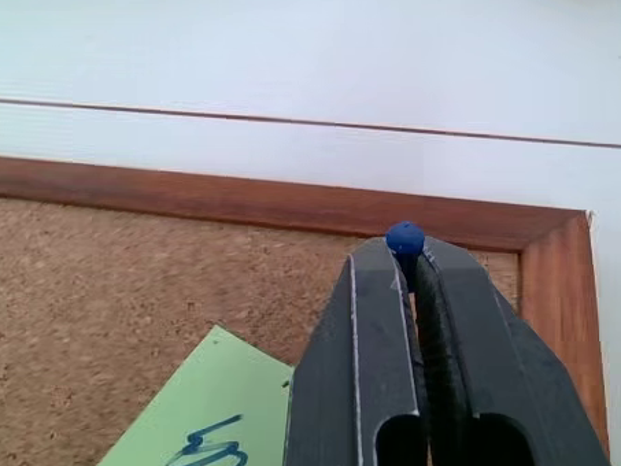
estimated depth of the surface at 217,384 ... 0.133 metres
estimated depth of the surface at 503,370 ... 0.063 metres
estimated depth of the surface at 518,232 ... 0.153 metres
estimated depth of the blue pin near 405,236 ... 0.093 metres
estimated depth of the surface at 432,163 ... 0.186 metres
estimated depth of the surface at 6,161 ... 0.198 metres
